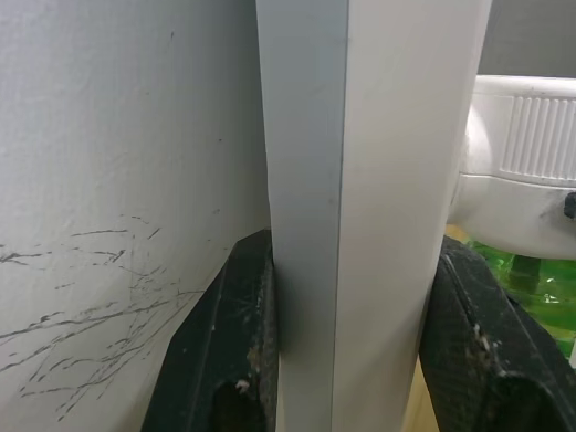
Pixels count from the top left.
<question>When you look at this picture and think about how far things are from the camera, which would you say is nearer, the point at [123, 233] or the point at [467, 401]?</question>
<answer>point at [467, 401]</answer>
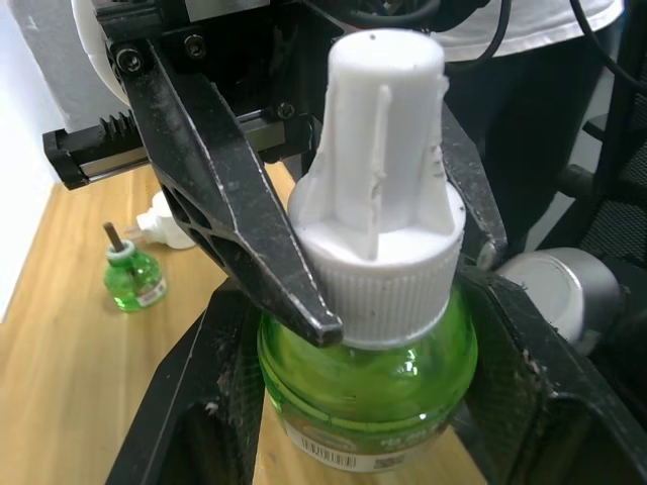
<question>When you look at this picture and think about how far things are from the camera, which would you say is nearer, the point at [296, 201] or the point at [196, 63]?</question>
<answer>point at [296, 201]</answer>
